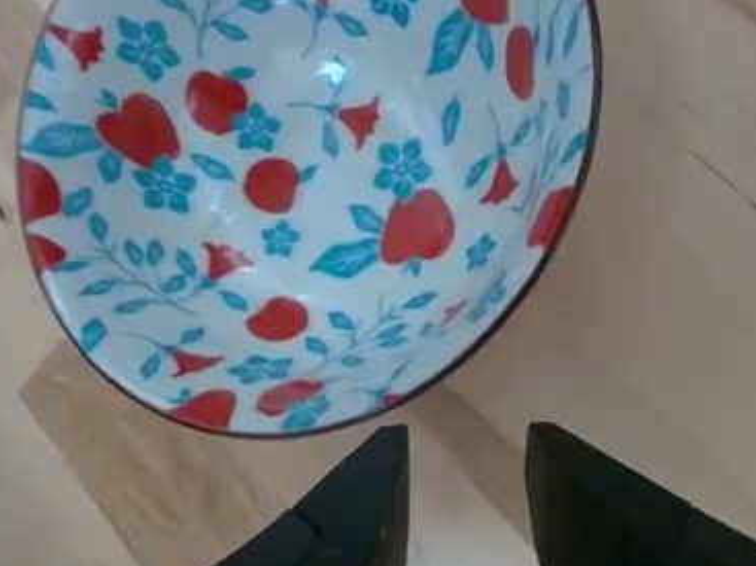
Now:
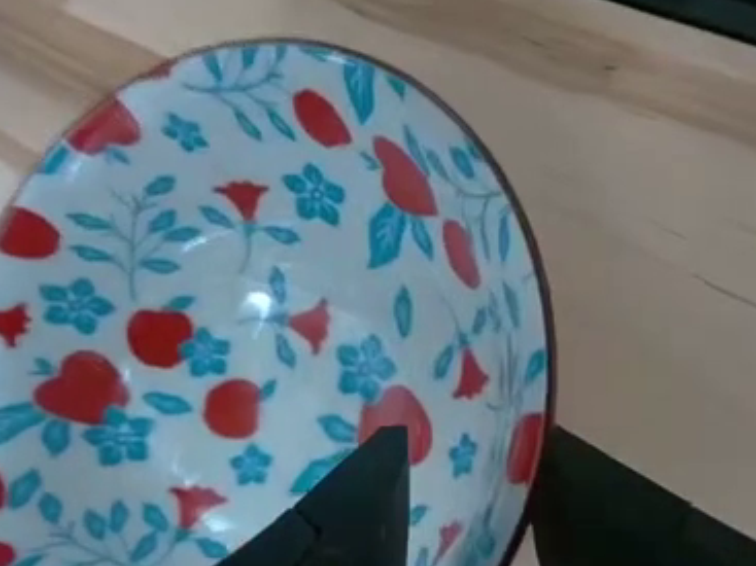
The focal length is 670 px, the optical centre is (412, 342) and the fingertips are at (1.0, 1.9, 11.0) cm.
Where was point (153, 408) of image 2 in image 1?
[199, 168]
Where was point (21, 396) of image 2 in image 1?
[85, 119]
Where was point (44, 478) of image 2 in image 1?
[95, 199]
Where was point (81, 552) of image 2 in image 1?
[120, 271]
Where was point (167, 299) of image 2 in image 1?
[230, 66]
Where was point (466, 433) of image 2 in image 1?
[486, 234]
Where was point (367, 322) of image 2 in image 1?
[413, 125]
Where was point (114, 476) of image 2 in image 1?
[155, 218]
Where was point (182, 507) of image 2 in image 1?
[211, 261]
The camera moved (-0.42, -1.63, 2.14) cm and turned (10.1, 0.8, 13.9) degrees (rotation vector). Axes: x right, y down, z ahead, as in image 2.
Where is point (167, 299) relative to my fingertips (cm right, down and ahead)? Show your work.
In image 1: (230, 66)
Lens distortion: small
Without the rotation = (230, 66) rotated by (-10.1, -0.8, -13.9) degrees = (184, 244)
Disparity in y = 244 - 299 = -55 px
Pixels from centre = 244 - 342 = -98 px
Depth = (focal length × move down - pixels from centre × move ahead) / disparity = (670 × (-1.63) - (-98) × 2.14) / (-55) = (-1092.1 - (-209.72)) / (-55) = -882.38 / (-55) = 16.0 cm
Right of the camera = (x - centre x) × depth / focal length = (167 - 412) × 16.0 / 670 = -5.9 cm
Down from the camera = (y - centre y) × depth / focal length = (299 - 342) × 16.0 / 670 = -1.0 cm
From the fingertips = (right, down, depth) - fingertips = (-5.9, -1.0, 16.0) - (1.0, 1.9, 11.0) = (-6.9, -2.9, 5.0) cm
If I closed now, would that point be between the fingertips? no
